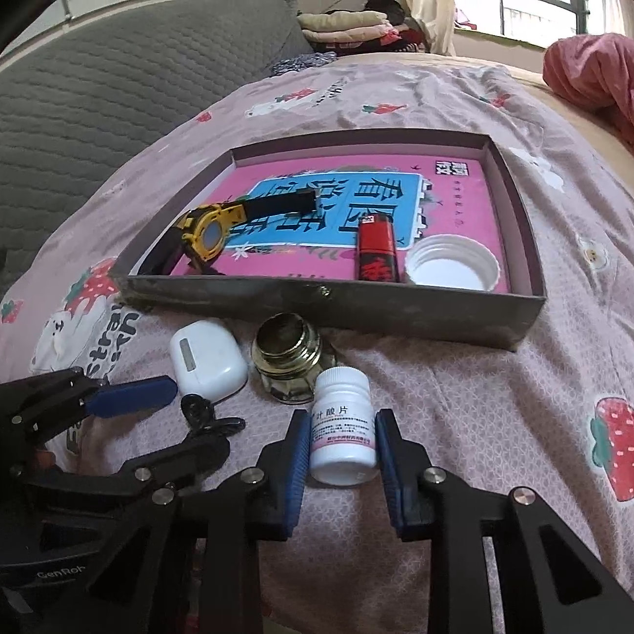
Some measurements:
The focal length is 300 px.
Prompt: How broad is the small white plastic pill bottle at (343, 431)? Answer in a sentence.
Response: The physical width of the small white plastic pill bottle at (343, 431) comes out to 25 mm.

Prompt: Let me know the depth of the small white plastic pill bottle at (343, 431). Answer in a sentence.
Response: The estimated depth of the small white plastic pill bottle at (343, 431) from the camera is 107 mm.

